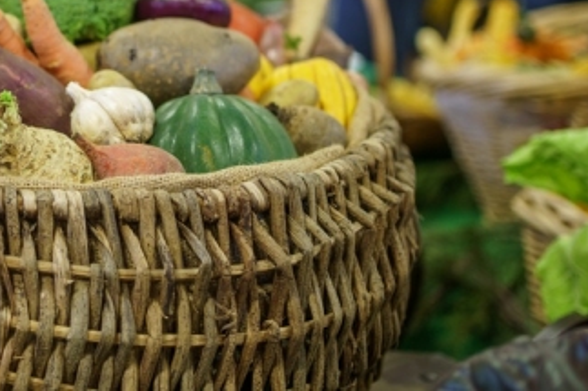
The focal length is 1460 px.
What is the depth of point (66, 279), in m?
0.837
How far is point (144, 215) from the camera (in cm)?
84.6
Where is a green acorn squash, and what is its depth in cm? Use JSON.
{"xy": [219, 130], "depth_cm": 95.8}
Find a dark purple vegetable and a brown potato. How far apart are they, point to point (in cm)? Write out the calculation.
Dark purple vegetable: pixel (6, 75), depth ≈ 97.5 cm
Brown potato: pixel (179, 57), depth ≈ 104.6 cm
Offset across the image ≈ 12.1 cm
Depth offset = 104.6 - 97.5 = 7.1 cm
Straight-line distance = sqrt(offset across the image^2 + depth offset^2) = sqrt(12.1^2 + 7.1^2) = 14.0 cm
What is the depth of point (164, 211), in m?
0.848
